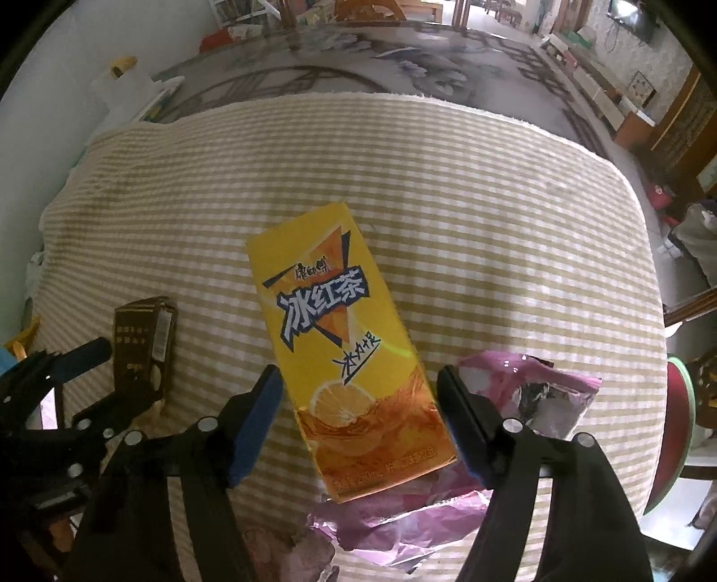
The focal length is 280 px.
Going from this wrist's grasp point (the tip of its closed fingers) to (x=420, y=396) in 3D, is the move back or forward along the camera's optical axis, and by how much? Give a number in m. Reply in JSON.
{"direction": "back", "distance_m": 0.029}

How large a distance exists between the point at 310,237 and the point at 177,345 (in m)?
0.119

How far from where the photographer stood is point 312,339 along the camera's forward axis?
110mm

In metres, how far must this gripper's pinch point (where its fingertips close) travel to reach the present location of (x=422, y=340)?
0.038

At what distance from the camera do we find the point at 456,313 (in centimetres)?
14.6

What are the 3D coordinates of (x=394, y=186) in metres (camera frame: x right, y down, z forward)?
(0.023, -0.077, 0.173)

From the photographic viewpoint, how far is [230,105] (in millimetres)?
228

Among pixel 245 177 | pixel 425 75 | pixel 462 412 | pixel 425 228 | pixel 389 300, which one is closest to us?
pixel 462 412

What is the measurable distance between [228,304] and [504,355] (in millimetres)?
162

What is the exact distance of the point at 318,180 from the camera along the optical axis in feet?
0.589

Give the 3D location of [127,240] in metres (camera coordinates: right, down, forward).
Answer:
(-0.218, -0.057, 0.186)

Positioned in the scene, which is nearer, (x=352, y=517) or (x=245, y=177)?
(x=352, y=517)

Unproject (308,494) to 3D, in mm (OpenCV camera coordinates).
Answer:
(-28, 106, 123)

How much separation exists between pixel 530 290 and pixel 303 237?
134 mm

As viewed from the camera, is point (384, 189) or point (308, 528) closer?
point (308, 528)

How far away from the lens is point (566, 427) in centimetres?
8.9

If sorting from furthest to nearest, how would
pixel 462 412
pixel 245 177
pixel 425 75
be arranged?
pixel 425 75 → pixel 245 177 → pixel 462 412

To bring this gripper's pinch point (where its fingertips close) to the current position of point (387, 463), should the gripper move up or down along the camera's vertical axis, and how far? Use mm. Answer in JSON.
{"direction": "down", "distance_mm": 25}

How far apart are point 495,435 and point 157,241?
0.832 feet

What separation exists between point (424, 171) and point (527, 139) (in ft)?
0.392

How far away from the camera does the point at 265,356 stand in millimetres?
147

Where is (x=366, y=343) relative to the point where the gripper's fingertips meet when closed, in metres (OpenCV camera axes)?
(0.002, -0.020, -0.021)

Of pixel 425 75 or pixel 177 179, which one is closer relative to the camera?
pixel 177 179

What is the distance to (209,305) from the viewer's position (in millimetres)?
159

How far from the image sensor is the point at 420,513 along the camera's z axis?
9.1 centimetres

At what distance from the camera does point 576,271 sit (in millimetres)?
146

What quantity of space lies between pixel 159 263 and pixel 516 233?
261 mm
